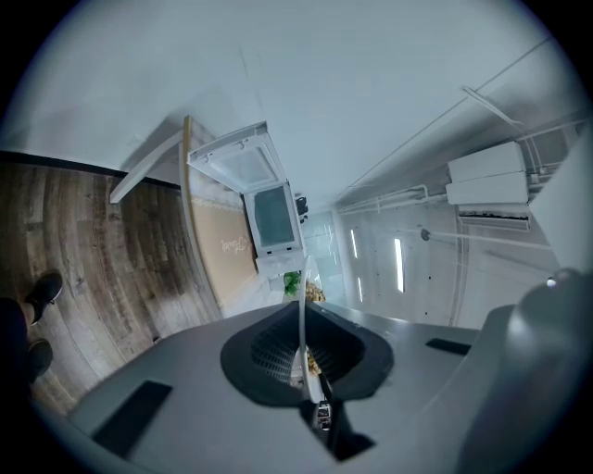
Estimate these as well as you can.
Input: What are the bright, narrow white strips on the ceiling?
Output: Ceiling lights.
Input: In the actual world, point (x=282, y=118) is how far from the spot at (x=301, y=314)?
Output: 0.82m.
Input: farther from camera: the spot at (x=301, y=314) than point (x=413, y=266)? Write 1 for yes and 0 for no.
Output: 0
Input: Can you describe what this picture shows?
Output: A sideways fisheye view over a grey gripper shows a room with a white device with its lid open on a tan-topped table, a plank-patterned floor with someone's dark shoes, and a white ceiling with lights and pipes.
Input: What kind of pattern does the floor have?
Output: The floor has a wood-grain pattern of brownish-grey planks.
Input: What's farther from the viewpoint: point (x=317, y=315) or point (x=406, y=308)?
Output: Point (x=406, y=308).
